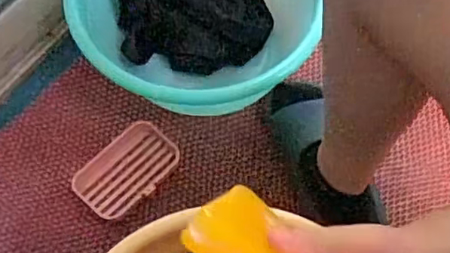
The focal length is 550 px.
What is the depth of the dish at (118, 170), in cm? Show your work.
Edge pixels: (86, 207), (166, 136)
Real span ≈ 14.4 cm
Apparent span = √((166 − 86)² + (207 − 136)²) = 107 px
Depth = focal length × real span ÷ apparent span = 550 × 14.4 ÷ 107 = 74.0 cm
